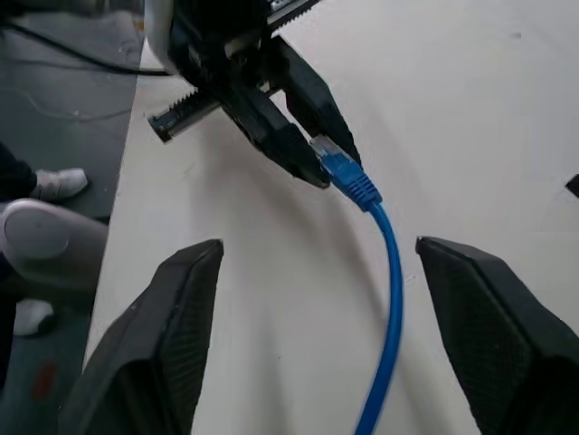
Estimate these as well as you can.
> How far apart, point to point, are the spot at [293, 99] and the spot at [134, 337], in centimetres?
The 3D distance between the spot at [293, 99] and the spot at [134, 337] comes to 14.0 centimetres.
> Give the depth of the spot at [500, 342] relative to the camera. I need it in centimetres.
In this image, the depth of the spot at [500, 342] is roughly 6.5 centimetres.
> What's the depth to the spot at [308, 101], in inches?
From the lens, the spot at [308, 101] is about 6.2 inches away.
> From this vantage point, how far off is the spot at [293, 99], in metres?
Looking through the camera, the spot at [293, 99] is about 0.173 metres away.
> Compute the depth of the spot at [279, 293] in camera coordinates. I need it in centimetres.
Measured from the camera, the spot at [279, 293] is 19.8 centimetres away.
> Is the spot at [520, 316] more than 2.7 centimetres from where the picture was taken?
yes
